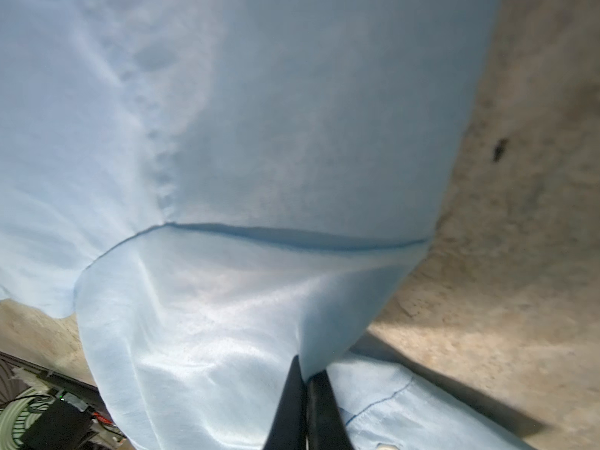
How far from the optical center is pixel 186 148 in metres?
0.064

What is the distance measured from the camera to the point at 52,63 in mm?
60

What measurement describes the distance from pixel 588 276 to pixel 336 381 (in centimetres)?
8.9

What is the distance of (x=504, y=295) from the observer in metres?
0.070

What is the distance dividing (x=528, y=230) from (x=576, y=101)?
26 millimetres

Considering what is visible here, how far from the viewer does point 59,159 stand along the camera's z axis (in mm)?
76

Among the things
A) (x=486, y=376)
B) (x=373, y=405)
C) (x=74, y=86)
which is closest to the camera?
(x=74, y=86)

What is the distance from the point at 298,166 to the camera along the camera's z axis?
0.063 meters

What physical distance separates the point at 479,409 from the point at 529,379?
0.027m

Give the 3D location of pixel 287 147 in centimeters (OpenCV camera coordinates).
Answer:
(-0.3, -1.7, 6.0)

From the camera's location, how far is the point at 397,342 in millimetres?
95

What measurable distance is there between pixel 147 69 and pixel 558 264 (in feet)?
0.339

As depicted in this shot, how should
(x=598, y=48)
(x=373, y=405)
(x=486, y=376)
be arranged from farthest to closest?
(x=373, y=405) → (x=486, y=376) → (x=598, y=48)

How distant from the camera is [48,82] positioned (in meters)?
0.063

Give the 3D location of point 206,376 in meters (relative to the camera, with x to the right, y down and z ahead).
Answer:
(-0.049, 0.074, 0.136)

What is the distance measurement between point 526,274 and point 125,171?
0.110 m

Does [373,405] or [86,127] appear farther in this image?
[373,405]

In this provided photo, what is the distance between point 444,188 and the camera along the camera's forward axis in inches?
2.36

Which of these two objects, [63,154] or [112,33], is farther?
[63,154]

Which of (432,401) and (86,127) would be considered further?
(432,401)

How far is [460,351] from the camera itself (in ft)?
0.283

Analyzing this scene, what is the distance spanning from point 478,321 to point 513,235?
0.100 feet

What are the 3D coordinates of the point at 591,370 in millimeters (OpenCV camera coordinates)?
(85, 40, 73)
